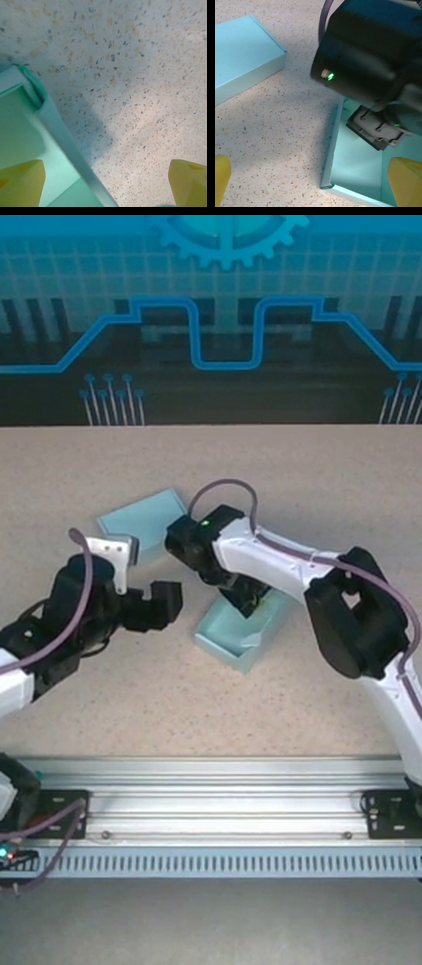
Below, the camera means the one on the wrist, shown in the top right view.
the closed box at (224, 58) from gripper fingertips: 216 millimeters
